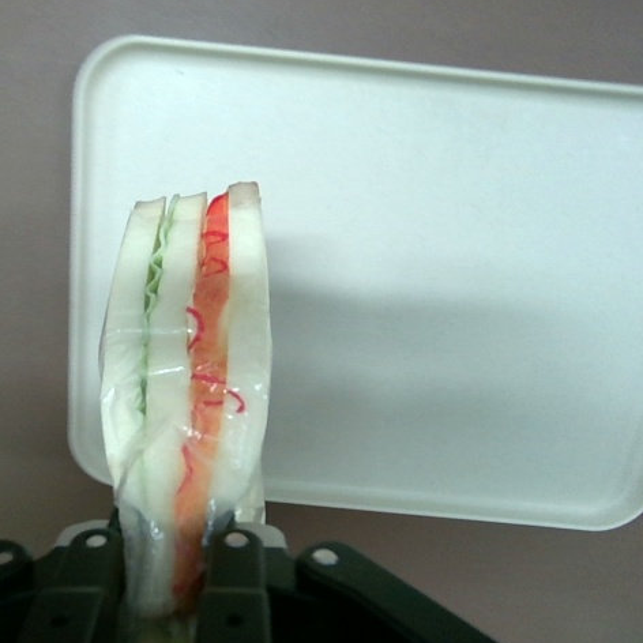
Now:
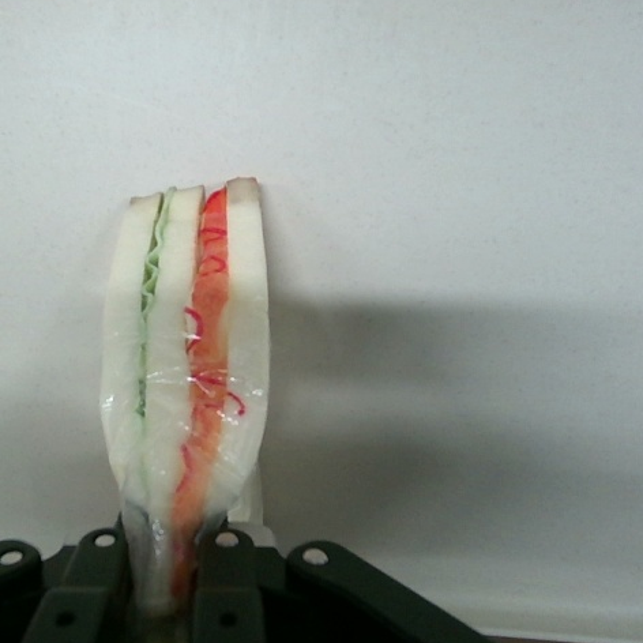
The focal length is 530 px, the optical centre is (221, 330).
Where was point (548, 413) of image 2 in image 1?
[555, 388]
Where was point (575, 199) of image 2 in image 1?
[585, 261]
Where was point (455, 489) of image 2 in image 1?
[494, 433]
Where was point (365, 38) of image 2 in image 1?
[474, 158]
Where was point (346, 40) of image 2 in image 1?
[462, 157]
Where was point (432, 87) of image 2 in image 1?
[509, 190]
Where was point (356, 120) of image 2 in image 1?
[462, 205]
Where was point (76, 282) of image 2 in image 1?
[271, 292]
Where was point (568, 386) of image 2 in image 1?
[568, 372]
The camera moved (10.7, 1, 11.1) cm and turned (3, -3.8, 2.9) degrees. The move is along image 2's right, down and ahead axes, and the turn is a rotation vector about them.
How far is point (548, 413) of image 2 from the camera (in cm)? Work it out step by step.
In image 1: (555, 388)
Lens distortion: small
Without the rotation = (555, 388) rotated by (-3, 3.8, -2.9) degrees = (612, 401)
Parallax in x = 612 - 548 = 64 px
Pixels from centre = 612 - 221 = 391 px
Depth = (focal length × move right - pixels from centre × move ahead) / parallax = (530 × 10.7 - 391 × 11.1) / 64 = (5671 - 4340.1) / 64 = 1330.9 / 64 = 20.8 cm
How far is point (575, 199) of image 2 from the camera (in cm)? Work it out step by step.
In image 1: (585, 261)
Lens distortion: small
Without the rotation = (585, 261) rotated by (-3, 3.8, -2.9) degrees = (633, 266)
Parallax in y = 266 - 199 = 67 px
Pixels from centre = 266 - 330 = -64 px
Depth = (focal length × move down - pixels from centre × move ahead) / parallax = (530 × 1 - (-64) × 11.1) / 67 = (530 - (-710.4)) / 67 = 1240.4 / 67 = 18.5 cm
